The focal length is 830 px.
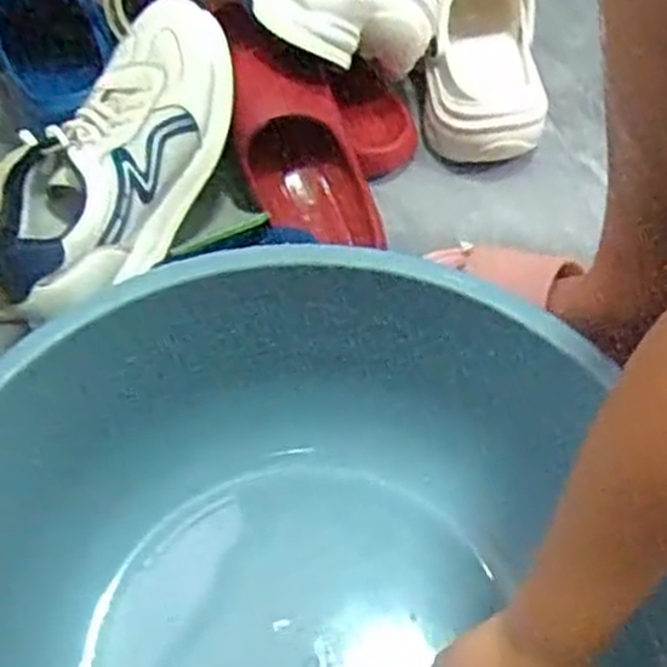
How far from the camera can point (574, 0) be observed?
36.91 inches

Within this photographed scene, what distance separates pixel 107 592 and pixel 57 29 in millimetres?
472

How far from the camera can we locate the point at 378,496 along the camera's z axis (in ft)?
2.003

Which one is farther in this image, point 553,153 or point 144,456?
point 553,153

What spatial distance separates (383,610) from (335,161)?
0.375 m

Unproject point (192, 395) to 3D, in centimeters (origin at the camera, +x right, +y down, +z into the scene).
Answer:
(-9.4, 4.3, 55.9)

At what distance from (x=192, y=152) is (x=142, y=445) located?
0.212 metres

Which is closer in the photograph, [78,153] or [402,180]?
[78,153]

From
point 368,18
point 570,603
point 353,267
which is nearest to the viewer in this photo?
point 570,603

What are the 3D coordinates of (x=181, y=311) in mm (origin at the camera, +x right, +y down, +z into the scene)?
(-93, -12, 526)

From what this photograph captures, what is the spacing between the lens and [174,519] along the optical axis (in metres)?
0.577

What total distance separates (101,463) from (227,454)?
8.8 centimetres

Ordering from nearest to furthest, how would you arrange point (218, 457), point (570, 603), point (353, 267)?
point (570, 603)
point (353, 267)
point (218, 457)

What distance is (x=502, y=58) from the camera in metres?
0.842

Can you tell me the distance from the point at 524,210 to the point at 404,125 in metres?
0.133

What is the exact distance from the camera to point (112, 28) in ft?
2.554

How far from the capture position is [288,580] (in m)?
0.595

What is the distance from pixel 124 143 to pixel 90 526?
261 millimetres

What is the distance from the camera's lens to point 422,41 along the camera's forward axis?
75.0cm

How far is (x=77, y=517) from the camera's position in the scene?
0.537m

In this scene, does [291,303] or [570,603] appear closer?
[570,603]

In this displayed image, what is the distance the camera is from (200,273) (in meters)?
0.520

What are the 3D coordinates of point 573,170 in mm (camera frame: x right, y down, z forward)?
(222, -147, 798)
